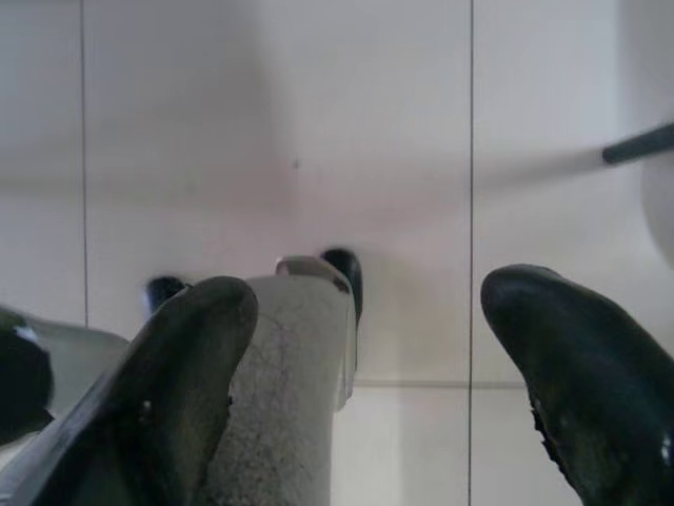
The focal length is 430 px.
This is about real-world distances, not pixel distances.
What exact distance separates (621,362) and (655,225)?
0.665 metres

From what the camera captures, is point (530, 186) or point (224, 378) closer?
point (224, 378)

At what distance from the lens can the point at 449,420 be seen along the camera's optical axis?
615 mm

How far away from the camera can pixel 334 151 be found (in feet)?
2.039

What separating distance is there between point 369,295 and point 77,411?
22.36 inches

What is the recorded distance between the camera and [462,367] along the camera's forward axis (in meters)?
0.611

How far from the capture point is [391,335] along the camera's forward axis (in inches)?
24.32

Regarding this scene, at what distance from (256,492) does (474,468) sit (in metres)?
0.629

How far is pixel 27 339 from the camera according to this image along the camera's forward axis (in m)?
0.323

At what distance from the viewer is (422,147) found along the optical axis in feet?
1.991

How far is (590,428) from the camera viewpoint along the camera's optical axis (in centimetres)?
6.7

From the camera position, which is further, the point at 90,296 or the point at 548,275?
the point at 90,296

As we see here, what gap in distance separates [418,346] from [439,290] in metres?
0.087

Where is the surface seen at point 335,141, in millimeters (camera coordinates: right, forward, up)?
(-2, 621, 152)

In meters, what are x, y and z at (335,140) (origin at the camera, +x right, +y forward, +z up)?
(-0.002, 0.621, 0.154)

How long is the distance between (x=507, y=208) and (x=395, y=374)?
0.942ft

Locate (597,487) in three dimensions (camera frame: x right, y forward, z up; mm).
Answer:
(41, 66, -38)

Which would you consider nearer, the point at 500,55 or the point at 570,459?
the point at 570,459

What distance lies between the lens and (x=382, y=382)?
620 millimetres

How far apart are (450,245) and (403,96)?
22.3 cm

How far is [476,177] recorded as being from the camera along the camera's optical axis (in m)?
0.599
